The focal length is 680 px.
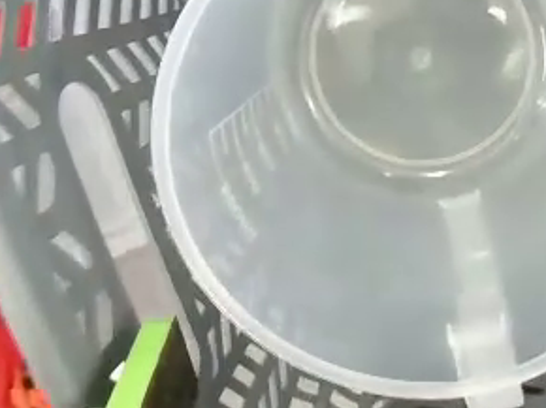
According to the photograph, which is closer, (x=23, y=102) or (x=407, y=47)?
(x=23, y=102)

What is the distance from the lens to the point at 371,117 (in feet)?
0.697

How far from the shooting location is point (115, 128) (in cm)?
17.3

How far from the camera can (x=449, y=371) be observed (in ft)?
0.385

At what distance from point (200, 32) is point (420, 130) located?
4.41 inches

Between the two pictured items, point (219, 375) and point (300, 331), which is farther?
point (219, 375)

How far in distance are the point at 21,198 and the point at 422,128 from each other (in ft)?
0.415

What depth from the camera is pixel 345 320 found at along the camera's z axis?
0.133 m

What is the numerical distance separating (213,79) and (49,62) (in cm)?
4.4

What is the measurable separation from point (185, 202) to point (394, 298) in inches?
1.94

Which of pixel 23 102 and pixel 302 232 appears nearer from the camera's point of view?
pixel 23 102

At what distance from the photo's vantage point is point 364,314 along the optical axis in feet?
0.446

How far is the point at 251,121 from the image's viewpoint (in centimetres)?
16.4

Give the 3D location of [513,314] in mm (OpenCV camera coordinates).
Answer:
(46, 22, 127)

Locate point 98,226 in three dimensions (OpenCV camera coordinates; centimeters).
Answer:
(-4.1, 0.6, 15.7)

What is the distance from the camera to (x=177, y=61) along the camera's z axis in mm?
113

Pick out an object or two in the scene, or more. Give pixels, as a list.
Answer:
- clear beaker (420, 175)

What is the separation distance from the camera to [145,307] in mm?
167
